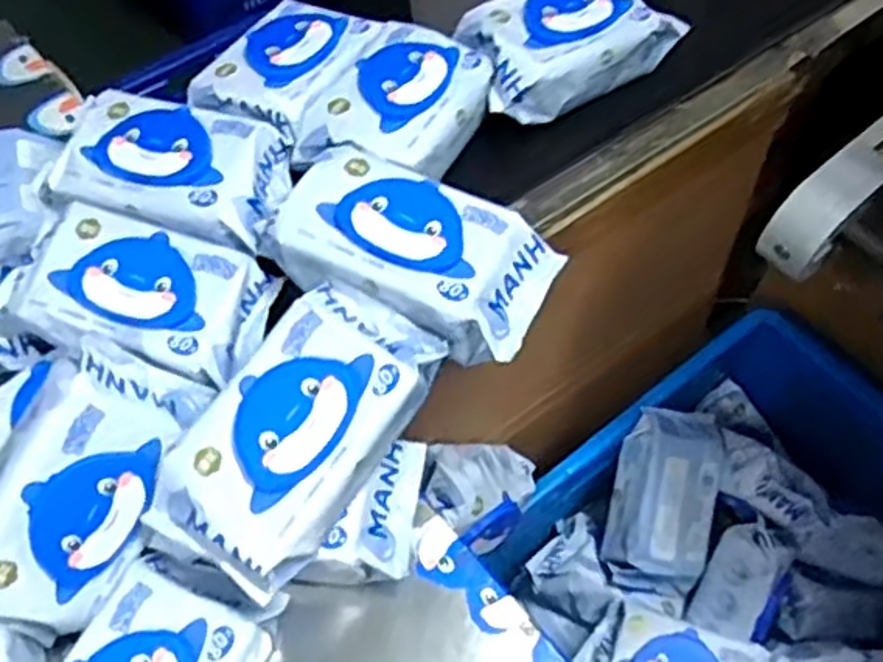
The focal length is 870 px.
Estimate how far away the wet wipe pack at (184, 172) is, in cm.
70.3
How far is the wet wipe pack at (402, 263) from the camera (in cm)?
65.6
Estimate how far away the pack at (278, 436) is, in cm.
61.4
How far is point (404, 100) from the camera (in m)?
0.71
